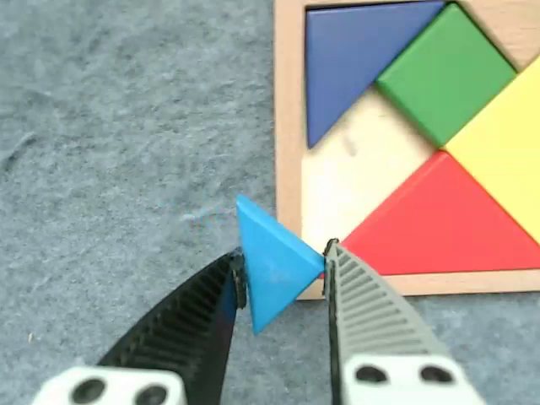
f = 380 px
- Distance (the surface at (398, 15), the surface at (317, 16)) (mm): 28
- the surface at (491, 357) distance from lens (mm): 170
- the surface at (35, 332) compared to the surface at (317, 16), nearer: surface at (317, 16)
